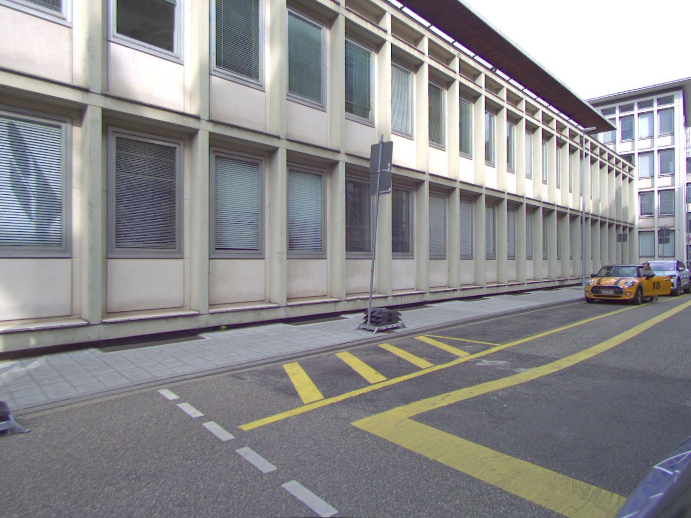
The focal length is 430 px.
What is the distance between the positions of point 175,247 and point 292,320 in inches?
126

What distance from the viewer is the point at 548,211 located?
2219 centimetres

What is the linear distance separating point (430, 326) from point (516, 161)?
12.7 m

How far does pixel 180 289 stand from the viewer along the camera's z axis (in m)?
8.24

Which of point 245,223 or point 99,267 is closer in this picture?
point 99,267

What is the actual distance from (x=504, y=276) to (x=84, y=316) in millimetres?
15619

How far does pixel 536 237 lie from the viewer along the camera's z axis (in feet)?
69.0

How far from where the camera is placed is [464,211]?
16.2 metres

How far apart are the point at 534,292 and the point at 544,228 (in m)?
5.39

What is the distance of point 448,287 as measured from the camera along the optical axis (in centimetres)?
1467

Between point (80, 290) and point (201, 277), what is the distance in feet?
6.77

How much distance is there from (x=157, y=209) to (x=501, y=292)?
13756 millimetres

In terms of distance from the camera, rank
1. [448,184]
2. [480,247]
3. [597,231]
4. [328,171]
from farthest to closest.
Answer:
[597,231], [480,247], [448,184], [328,171]

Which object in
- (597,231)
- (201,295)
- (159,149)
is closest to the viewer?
(201,295)

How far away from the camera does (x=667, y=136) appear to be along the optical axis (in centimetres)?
3615

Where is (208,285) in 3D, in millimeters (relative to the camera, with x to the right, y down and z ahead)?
(-2732, 521, 8422)

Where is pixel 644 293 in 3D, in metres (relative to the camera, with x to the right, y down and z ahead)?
(10.54, 1.16, 15.75)

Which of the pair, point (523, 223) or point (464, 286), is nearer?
point (464, 286)

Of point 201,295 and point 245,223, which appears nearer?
point 201,295

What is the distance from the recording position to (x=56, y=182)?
22.2ft

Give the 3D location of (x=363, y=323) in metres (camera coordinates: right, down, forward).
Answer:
(0.38, 1.33, 9.20)

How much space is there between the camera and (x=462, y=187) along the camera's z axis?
51.5 feet

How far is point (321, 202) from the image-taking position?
10983 mm
